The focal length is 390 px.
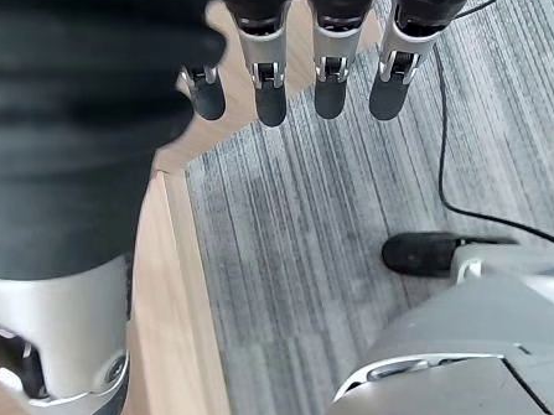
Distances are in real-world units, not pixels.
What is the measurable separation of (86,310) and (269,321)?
641mm

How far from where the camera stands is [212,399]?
0.648 m

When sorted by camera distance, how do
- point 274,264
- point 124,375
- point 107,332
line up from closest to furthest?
point 107,332 → point 124,375 → point 274,264

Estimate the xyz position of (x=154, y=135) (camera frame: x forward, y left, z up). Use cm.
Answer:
(6.2, 2.0, 1.2)

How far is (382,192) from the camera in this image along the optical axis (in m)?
0.642

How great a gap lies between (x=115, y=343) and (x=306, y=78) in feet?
2.022

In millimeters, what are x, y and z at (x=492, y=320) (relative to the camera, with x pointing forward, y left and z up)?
(206, -108, -57)

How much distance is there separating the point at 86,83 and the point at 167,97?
0.053ft

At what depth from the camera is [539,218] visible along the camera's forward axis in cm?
57.3

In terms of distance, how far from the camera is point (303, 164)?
690 mm

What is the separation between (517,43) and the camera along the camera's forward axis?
0.592 m

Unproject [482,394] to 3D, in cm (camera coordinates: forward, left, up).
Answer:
(13.3, -6.6, -6.0)

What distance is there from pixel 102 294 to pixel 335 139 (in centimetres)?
63.5

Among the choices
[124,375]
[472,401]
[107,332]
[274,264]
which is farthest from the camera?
[274,264]

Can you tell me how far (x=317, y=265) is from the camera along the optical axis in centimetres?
66.5

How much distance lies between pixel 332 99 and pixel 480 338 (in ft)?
0.418

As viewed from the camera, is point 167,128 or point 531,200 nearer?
point 167,128

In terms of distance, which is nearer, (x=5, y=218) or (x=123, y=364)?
(x=5, y=218)

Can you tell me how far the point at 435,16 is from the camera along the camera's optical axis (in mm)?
116

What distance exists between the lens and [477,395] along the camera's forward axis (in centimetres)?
13.2

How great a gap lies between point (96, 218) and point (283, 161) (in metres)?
0.651

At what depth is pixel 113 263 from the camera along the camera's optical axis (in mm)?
68

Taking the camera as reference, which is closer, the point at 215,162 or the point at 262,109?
the point at 262,109
